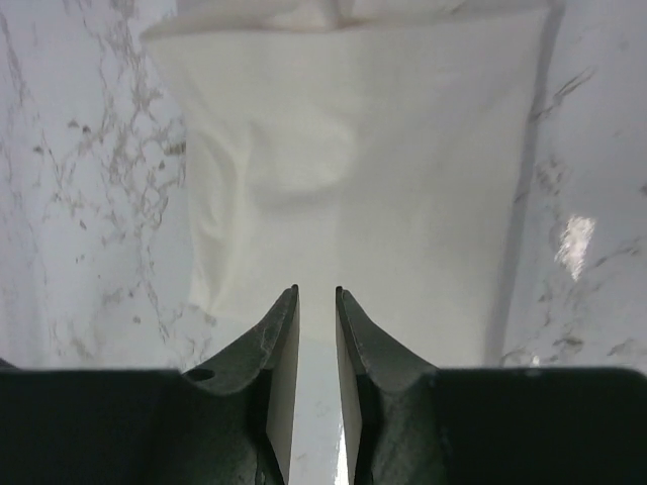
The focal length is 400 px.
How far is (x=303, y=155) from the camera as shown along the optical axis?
249 millimetres

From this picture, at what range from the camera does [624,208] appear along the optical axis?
17.9 centimetres

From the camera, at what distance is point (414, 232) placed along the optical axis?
0.742 ft

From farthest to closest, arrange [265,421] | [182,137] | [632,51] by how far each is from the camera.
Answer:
[182,137]
[632,51]
[265,421]

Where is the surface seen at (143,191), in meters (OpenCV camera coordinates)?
(-0.147, -0.043, 0.323)

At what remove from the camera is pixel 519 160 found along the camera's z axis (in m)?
0.194

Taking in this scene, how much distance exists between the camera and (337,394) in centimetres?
27.5

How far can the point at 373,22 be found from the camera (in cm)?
21.2

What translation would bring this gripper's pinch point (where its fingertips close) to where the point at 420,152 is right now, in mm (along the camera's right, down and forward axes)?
(56, -71, 67)

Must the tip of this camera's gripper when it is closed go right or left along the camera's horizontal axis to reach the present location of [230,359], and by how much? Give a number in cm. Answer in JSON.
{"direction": "left", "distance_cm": 1.7}

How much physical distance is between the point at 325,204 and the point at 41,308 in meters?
0.383

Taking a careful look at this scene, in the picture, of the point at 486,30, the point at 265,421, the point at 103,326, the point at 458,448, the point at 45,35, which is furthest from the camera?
the point at 103,326

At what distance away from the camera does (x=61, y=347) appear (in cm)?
43.8

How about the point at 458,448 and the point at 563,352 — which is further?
the point at 563,352

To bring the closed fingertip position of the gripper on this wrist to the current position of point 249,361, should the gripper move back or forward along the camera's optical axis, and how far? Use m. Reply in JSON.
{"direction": "back", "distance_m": 0.067}

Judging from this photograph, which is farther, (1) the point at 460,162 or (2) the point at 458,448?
(1) the point at 460,162

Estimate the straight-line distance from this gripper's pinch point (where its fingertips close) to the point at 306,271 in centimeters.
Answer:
11.6

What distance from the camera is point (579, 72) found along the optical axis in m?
0.176

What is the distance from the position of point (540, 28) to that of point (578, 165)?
6.5cm

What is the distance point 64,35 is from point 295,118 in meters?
0.237

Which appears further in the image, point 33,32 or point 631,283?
point 33,32

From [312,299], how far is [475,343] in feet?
0.344

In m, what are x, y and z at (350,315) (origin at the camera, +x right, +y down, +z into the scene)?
(0.008, 0.021, 0.114)

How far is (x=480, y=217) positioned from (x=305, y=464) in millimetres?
228

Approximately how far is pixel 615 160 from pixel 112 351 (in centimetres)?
42.9

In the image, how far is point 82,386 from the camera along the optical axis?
3.4cm

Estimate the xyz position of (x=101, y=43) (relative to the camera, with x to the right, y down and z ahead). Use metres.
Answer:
(-0.175, -0.159, 0.311)
